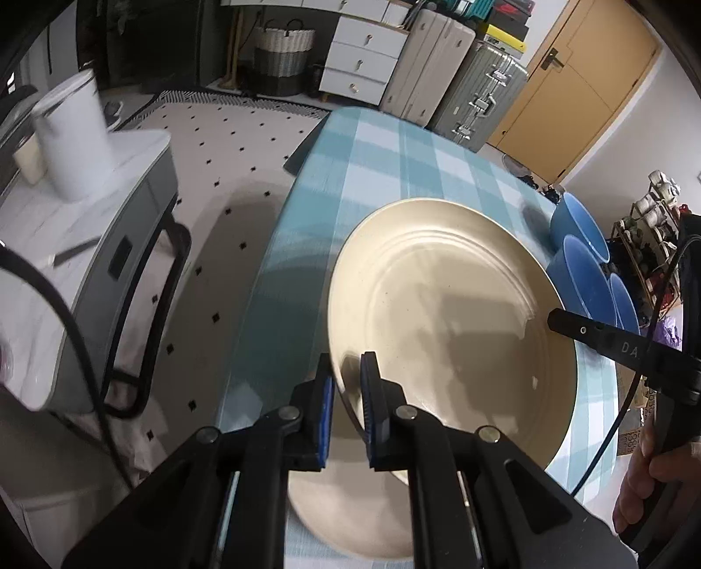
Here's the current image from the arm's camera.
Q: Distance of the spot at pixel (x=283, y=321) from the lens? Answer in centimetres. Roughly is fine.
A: Approximately 22 cm.
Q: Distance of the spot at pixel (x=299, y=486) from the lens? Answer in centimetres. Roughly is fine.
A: Approximately 16 cm.
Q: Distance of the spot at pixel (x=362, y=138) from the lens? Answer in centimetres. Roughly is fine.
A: Approximately 39 cm.
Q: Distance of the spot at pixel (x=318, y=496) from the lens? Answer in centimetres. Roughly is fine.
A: Approximately 16 cm.
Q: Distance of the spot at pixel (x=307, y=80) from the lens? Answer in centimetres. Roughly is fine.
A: Approximately 121 cm.
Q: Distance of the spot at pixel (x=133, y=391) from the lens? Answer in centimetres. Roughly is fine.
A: Approximately 47 cm.
